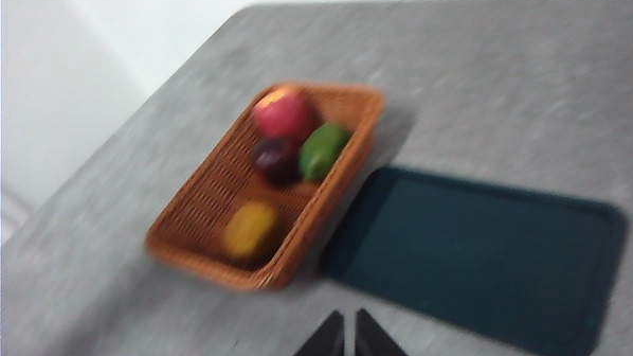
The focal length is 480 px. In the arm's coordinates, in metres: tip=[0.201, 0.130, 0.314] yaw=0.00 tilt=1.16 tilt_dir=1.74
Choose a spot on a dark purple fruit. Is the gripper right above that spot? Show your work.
Dark purple fruit: pixel (273, 155)
Spot straight below the gripper: below the picture
Gap right in the picture ≈ -0.168 m
Gap up in the picture ≈ 0.360 m
Picture right, in the arm's axes = (cos(yaw), sin(yaw)) = (cos(0.00), sin(0.00)) = (1.000, 0.000)
Picture up, in the arm's axes = (-sin(yaw), cos(yaw)) = (0.000, 1.000)
Move = gap right × picture right + gap up × picture up = -0.168 × (1.000, 0.000) + 0.360 × (0.000, 1.000) = (-0.168, 0.360) m
Target = tip + move = (0.201, 0.130) + (-0.168, 0.360) = (0.033, 0.490) m
Distance to move = √((-0.168)² + 0.360²) = 0.397 m
Lined up (within 0.02 m)? 0.397 ≥ 0.02, so no
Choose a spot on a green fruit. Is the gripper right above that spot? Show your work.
Green fruit: pixel (321, 149)
Spot straight below the gripper: below the picture
Gap right in the picture ≈ -0.111 m
Gap up in the picture ≈ 0.355 m
Picture right, in the arm's axes = (cos(yaw), sin(yaw)) = (cos(0.00), sin(0.00)) = (1.000, 0.000)
Picture up, in the arm's axes = (-sin(yaw), cos(yaw)) = (0.000, 1.000)
Move = gap right × picture right + gap up × picture up = -0.111 × (1.000, 0.000) + 0.355 × (0.000, 1.000) = (-0.111, 0.355) m
Target = tip + move = (0.201, 0.130) + (-0.111, 0.355) = (0.090, 0.485) m
Distance to move = √((-0.111)² + 0.355²) = 0.372 m
Lined up (within 0.02 m)? 0.372 ≥ 0.02, so no
